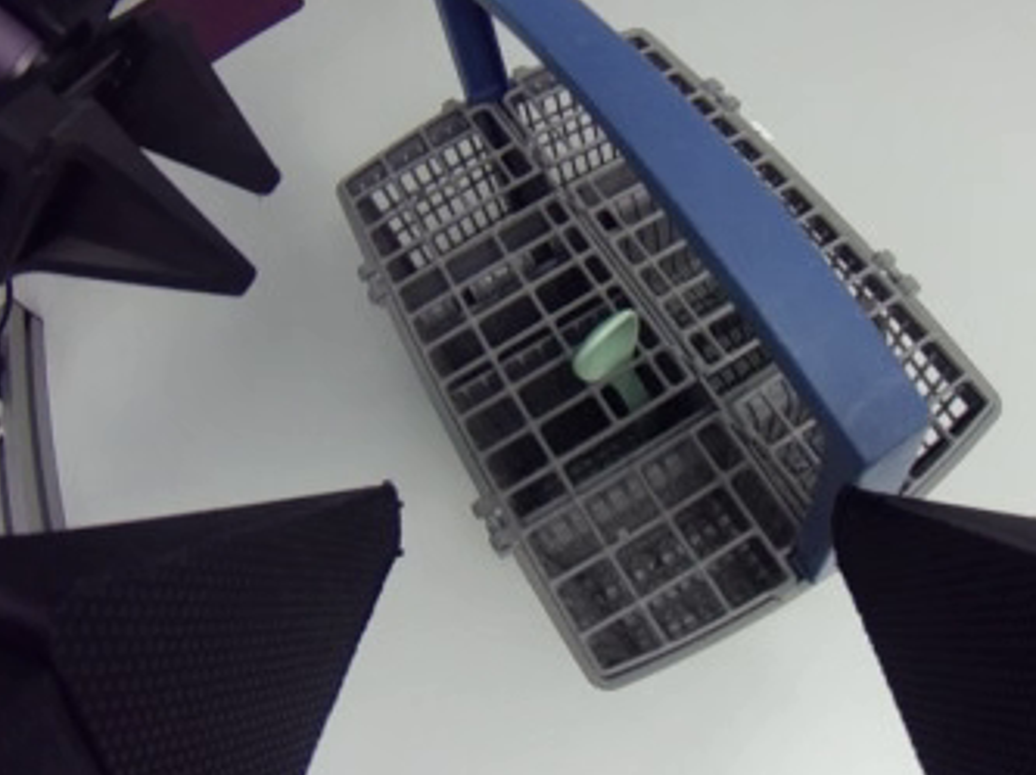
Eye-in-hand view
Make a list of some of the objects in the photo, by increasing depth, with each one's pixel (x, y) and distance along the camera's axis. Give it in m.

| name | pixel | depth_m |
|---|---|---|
| green spoon | [608, 356] | 0.202 |
| gray plastic tray | [493, 238] | 0.249 |

